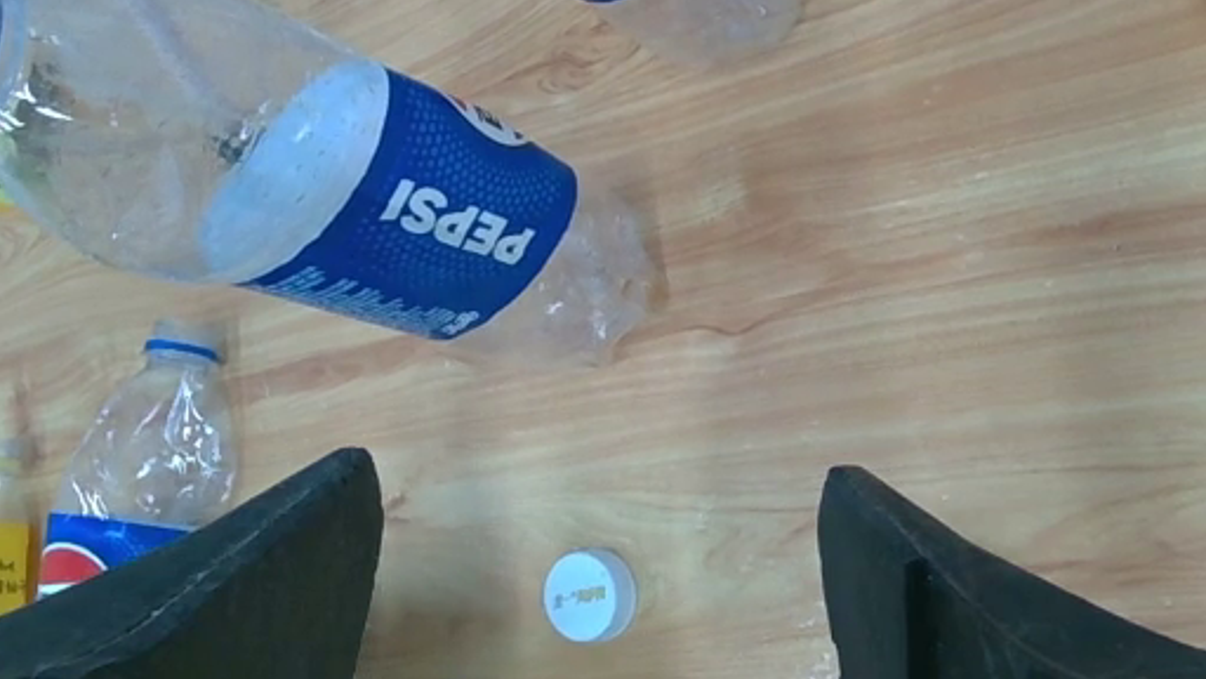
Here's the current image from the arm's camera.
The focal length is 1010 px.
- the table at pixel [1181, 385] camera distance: 26.2cm.
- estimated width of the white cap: 3.2cm.
